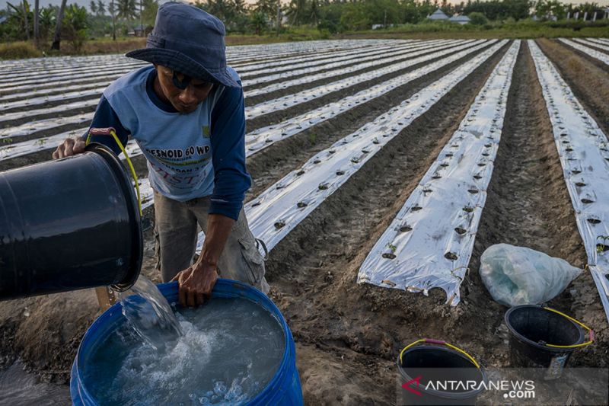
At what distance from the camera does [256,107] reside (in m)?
7.14

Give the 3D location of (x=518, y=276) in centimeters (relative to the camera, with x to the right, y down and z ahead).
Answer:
(130, 45, 253)

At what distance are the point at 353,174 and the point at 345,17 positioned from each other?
50.1 metres

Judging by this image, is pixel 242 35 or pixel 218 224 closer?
pixel 218 224

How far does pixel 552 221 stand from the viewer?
3.70 m

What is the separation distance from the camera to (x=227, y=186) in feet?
5.07

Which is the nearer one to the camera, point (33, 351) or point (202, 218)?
point (202, 218)

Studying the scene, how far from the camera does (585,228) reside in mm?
3230

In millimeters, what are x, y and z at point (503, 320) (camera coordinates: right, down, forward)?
(1187, 699, 2479)

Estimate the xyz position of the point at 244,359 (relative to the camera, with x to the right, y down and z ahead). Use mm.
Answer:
(-199, 521, 1382)

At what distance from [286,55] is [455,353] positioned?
622 inches

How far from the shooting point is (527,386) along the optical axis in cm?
203

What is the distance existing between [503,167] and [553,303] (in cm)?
272

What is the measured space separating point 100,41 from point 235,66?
16457 millimetres

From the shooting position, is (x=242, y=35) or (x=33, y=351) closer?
(x=33, y=351)

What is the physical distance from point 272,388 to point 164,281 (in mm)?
1258

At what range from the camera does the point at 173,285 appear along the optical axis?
5.00 feet

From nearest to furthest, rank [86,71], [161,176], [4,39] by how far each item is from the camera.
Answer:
[161,176] → [86,71] → [4,39]

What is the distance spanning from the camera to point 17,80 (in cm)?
971

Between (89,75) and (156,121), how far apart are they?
34.7 feet

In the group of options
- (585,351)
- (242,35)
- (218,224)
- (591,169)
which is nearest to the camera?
(218,224)

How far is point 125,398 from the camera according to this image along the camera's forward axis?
4.08 feet

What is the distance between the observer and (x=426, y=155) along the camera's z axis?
548 centimetres
